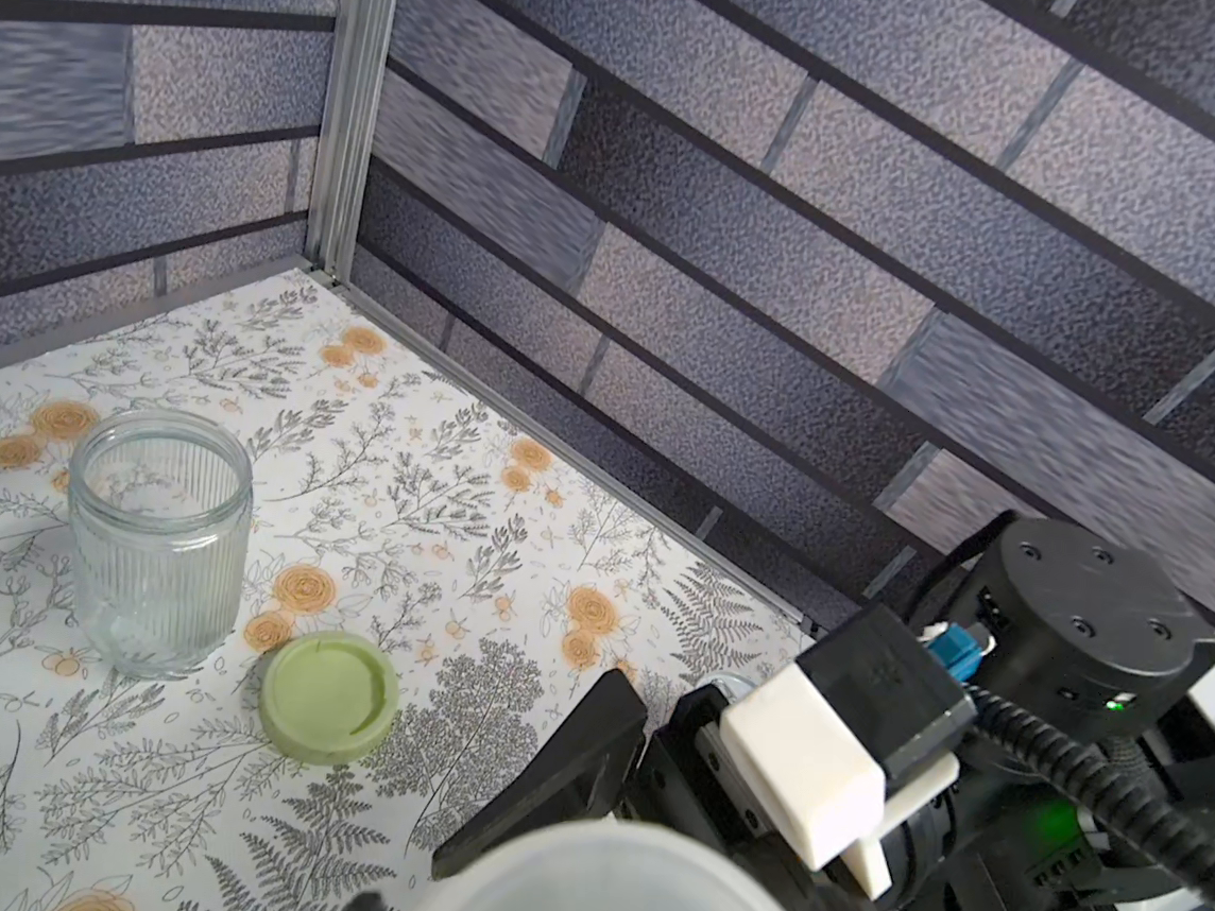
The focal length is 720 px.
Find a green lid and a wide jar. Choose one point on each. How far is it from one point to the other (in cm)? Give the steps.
Green lid: pixel (331, 683), depth: about 44.6 cm
Wide jar: pixel (161, 501), depth: about 34.9 cm
Gap in the image plane: about 11.5 cm
Depth gap = 44.6 - 34.9 = 9.7 cm
Total distance = sqrt(gap in the image plane^2 + depth gap^2) = sqrt(11.5^2 + 9.7^2) = 15.0 cm
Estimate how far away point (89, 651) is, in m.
0.408
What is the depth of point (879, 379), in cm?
62.6
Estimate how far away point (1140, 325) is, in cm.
53.1
